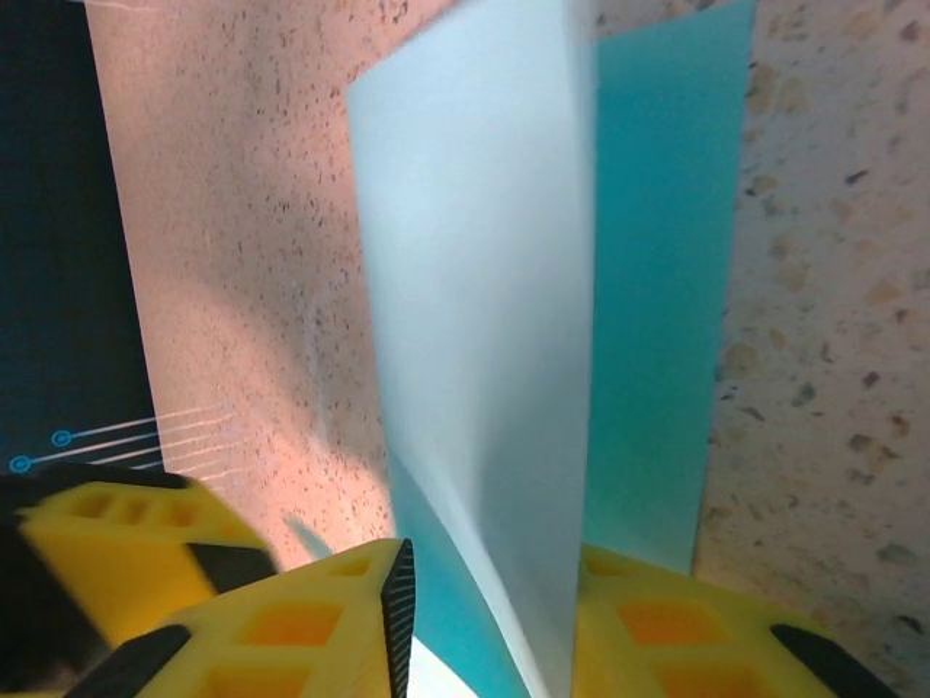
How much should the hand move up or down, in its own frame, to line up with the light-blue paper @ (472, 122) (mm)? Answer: up by 64 mm
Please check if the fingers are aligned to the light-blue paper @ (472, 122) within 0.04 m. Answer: no
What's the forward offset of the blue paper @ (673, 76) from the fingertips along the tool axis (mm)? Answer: approximately 18 mm
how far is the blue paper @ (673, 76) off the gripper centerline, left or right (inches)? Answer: right by 1.1 in
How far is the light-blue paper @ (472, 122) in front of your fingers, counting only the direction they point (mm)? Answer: approximately 53 mm
